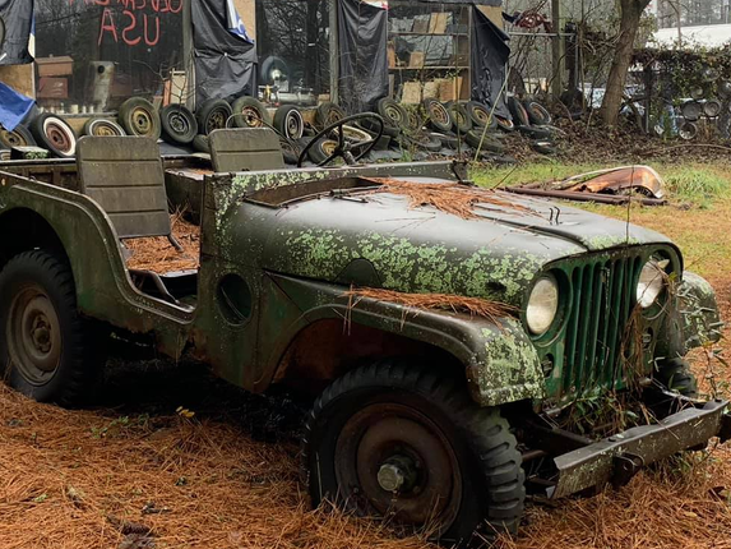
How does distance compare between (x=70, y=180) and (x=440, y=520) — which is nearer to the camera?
(x=440, y=520)

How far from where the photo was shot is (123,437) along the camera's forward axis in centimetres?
448

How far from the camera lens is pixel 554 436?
11.5 feet

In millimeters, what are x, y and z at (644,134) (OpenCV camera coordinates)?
(6357, -3247, 22930)

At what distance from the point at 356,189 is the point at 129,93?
1133cm

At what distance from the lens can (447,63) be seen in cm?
2077

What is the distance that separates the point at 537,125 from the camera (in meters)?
21.8

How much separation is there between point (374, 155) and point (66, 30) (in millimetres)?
6189

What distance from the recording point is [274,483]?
13.2ft

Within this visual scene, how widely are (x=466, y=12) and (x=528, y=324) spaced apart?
18784 millimetres

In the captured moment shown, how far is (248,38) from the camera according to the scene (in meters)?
16.1

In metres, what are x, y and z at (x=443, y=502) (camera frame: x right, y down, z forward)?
(0.25, 0.74, 3.34)

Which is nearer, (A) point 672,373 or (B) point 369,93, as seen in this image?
(A) point 672,373

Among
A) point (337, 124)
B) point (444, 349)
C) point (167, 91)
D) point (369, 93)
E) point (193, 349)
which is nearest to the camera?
point (444, 349)

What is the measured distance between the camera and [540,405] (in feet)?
11.2

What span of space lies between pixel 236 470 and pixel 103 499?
586mm

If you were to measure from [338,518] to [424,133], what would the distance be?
1601 cm

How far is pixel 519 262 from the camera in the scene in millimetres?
3292

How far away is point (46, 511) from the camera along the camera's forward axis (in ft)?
12.0

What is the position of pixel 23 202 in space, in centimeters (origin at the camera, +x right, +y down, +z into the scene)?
(-176, -37, 485)

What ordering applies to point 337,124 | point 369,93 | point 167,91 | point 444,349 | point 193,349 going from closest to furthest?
point 444,349 < point 193,349 < point 337,124 < point 167,91 < point 369,93

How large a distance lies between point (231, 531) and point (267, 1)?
14283 millimetres
